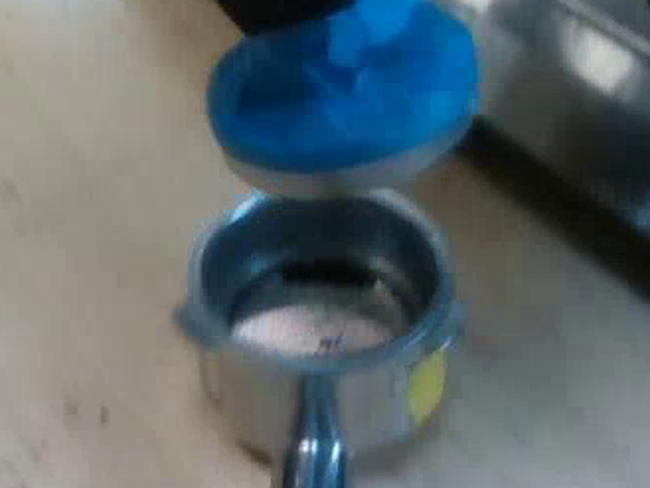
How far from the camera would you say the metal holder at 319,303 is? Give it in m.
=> About 0.293 meters from the camera.
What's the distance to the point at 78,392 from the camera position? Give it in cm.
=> It's roughly 28.6 centimeters from the lens.
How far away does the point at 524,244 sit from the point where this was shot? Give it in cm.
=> It's 32.5 centimeters away.
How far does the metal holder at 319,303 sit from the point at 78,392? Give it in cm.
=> I get 6.1 centimeters.
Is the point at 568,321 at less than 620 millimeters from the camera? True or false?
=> true
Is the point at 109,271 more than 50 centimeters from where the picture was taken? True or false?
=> false
